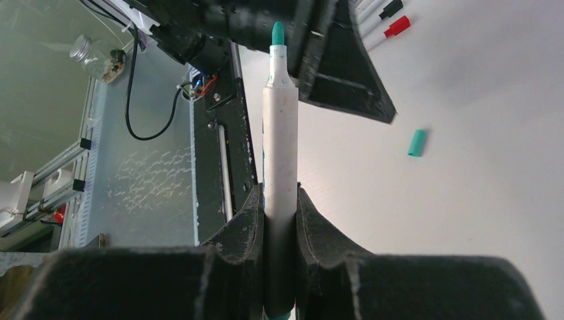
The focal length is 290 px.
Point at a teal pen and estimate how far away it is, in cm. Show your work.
Location: (280, 133)
Edges: (263, 171), (296, 171)
Size in the image = 296 − 263 = 33 px
Real size ≈ 1.2 cm
Distance from the camera = focal length × real size / size in the image = 290 × 1.2 / 33 = 10.5 cm
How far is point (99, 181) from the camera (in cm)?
68.3
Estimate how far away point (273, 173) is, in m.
0.100
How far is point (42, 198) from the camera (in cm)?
81.7
